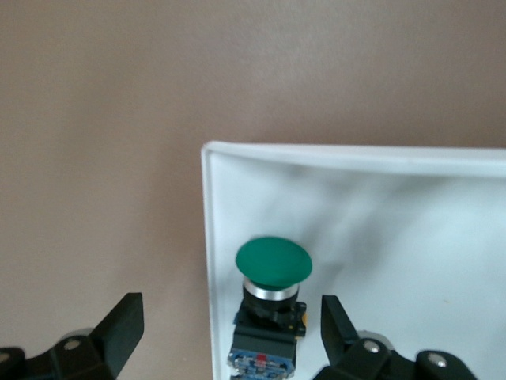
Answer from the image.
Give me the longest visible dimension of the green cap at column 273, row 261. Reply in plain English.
About 1.6 inches.
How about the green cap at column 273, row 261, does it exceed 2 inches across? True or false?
false
